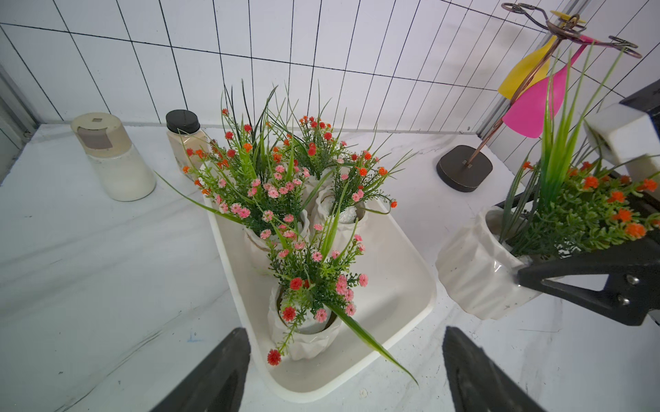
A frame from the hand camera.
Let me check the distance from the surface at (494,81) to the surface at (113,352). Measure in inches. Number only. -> 39.6
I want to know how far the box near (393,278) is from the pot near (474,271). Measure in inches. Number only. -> 7.1
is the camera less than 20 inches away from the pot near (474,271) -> Yep
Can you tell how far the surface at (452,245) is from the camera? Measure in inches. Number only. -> 10.0
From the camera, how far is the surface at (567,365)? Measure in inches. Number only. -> 15.1
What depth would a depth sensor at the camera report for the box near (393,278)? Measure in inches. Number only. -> 15.4
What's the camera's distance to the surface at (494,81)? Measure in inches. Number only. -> 28.5
